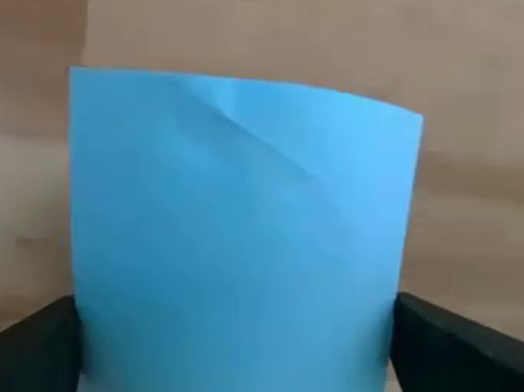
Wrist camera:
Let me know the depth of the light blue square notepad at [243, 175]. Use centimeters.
7.8 cm.
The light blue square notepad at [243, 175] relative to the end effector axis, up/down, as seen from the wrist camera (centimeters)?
3.7 cm up.
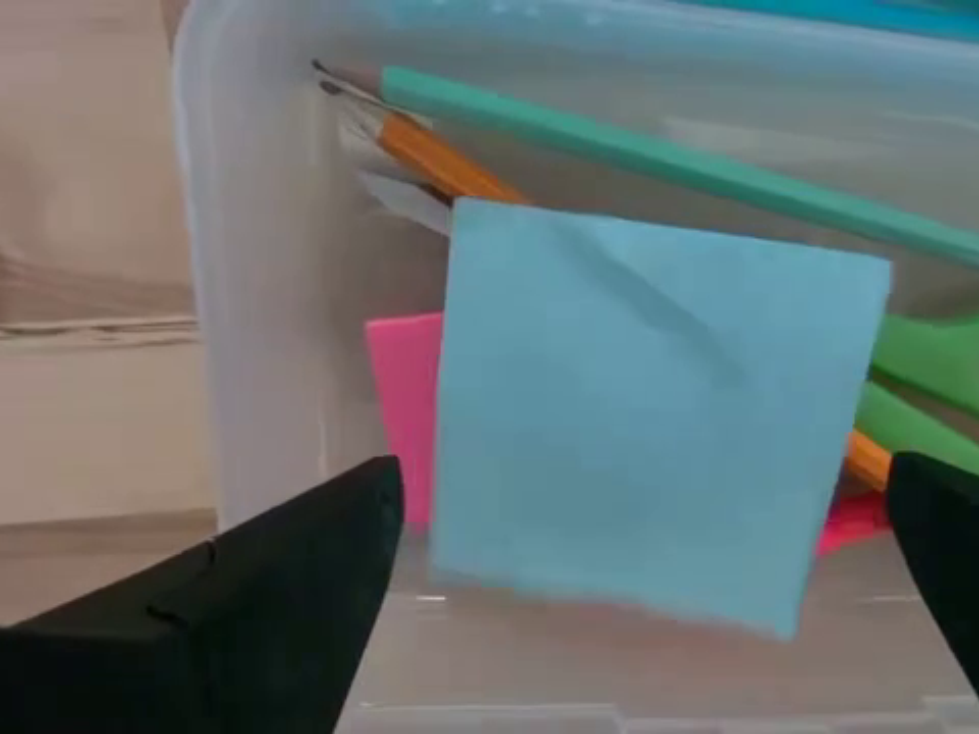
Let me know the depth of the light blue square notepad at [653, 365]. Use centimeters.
11.8 cm.
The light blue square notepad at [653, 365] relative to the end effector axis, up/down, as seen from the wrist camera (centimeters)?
1.5 cm up.
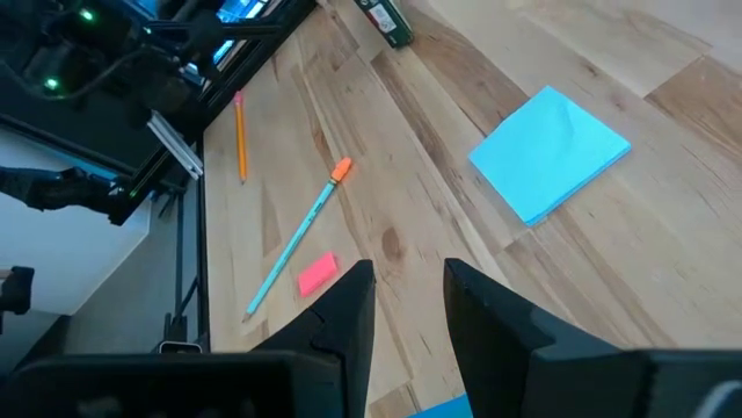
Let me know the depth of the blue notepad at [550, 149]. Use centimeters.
25.1 cm.
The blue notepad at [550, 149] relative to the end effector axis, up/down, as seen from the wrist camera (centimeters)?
0.6 cm up.
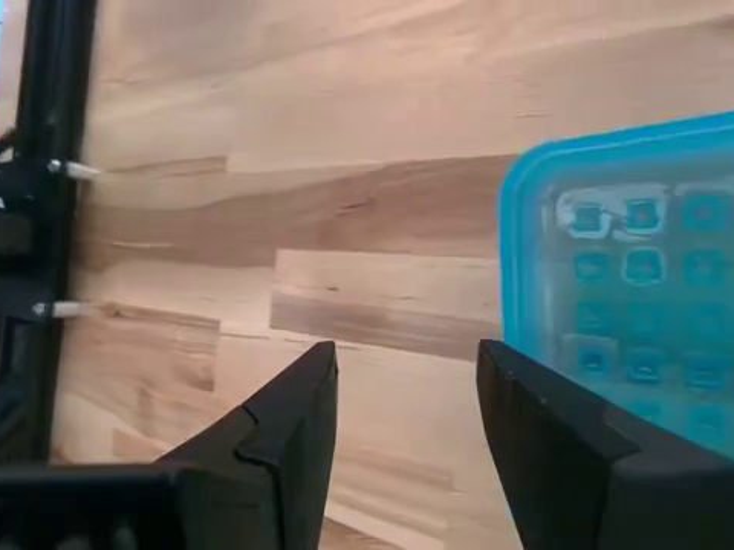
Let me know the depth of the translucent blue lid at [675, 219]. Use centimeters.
17.3 cm.
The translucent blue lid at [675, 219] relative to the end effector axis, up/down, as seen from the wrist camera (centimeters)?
1.4 cm up.
